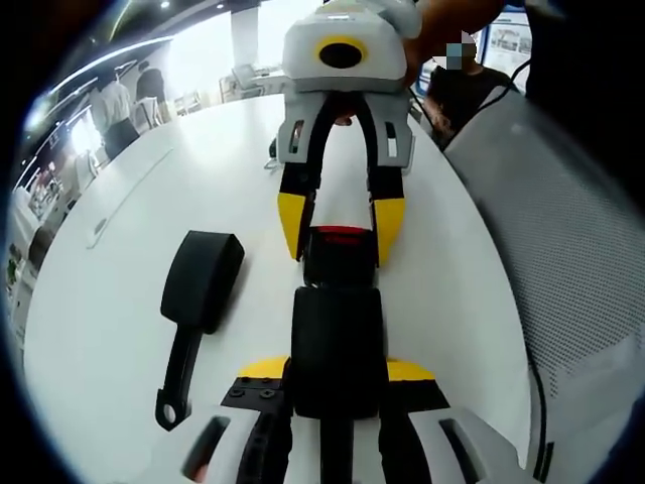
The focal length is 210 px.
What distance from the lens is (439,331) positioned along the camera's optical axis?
0.13 m

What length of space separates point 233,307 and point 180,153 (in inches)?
14.69

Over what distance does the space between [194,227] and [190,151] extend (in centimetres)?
24.4

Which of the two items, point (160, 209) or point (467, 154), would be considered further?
point (467, 154)

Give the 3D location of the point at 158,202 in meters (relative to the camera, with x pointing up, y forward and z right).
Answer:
(0.077, 0.218, -0.241)

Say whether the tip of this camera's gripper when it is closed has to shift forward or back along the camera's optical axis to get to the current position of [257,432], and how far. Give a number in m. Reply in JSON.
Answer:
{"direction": "back", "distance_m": 0.071}

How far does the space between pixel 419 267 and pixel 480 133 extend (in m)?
0.26

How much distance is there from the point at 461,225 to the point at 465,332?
0.12 metres

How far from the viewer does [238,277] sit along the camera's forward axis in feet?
0.51

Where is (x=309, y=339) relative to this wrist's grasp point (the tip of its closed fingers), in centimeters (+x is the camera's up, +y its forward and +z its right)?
(1.7, -1.4, -1.5)

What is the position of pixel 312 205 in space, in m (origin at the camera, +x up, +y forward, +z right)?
(0.040, 0.159, -0.015)

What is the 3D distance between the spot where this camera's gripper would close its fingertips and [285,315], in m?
0.05

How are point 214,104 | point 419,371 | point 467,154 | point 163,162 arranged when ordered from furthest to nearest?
1. point 214,104
2. point 163,162
3. point 467,154
4. point 419,371

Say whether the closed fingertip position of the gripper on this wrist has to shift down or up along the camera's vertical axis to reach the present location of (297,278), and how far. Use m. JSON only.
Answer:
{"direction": "up", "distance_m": 0.043}

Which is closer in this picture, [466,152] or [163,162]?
[466,152]

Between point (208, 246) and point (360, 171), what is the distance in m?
0.19

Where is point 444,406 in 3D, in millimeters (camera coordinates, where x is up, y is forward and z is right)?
(-54, 55, 41)

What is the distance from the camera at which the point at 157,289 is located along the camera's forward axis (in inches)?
5.68

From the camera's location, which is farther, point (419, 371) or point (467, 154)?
point (467, 154)

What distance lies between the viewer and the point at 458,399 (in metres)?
0.10

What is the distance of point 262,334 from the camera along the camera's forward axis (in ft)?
0.43

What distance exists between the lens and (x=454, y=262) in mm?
169

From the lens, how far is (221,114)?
46.9 cm

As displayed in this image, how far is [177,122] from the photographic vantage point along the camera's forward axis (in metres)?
0.51

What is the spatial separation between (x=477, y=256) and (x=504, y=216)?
3.49 inches

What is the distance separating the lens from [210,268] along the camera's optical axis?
0.13m

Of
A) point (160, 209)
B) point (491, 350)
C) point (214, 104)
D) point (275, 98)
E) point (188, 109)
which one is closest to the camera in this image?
point (491, 350)
